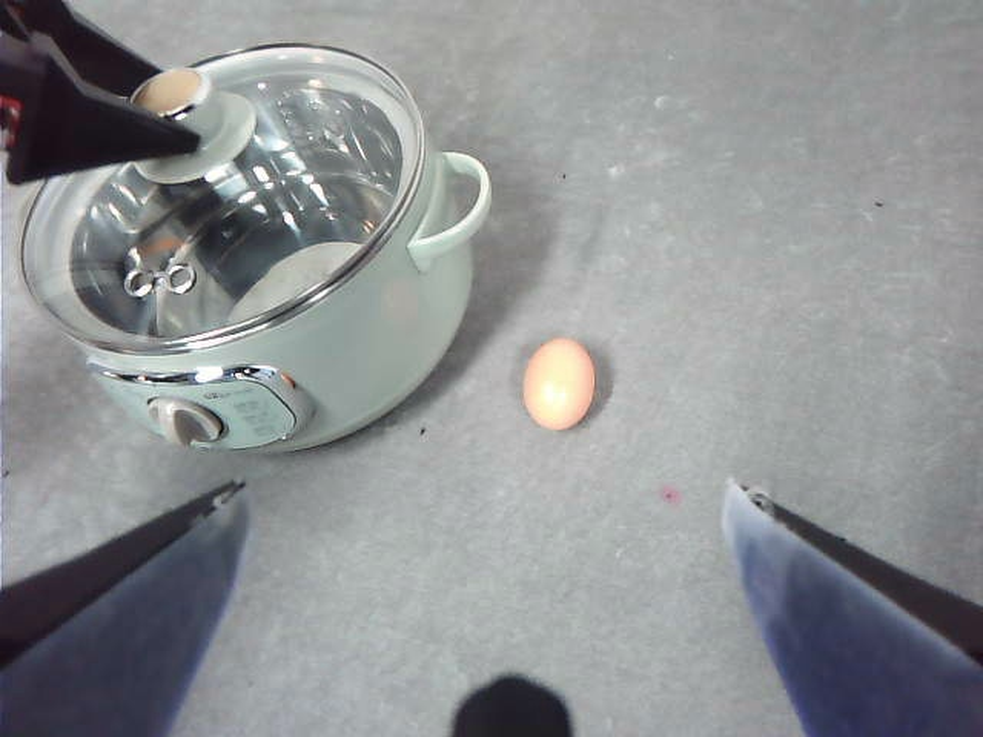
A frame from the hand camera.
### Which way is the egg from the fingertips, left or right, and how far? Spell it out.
right by thirty-three millimetres

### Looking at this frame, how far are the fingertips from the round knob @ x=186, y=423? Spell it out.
two hundred ninety-four millimetres

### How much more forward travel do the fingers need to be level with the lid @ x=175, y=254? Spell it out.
three hundred fifty-five millimetres

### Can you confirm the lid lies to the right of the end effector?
nope

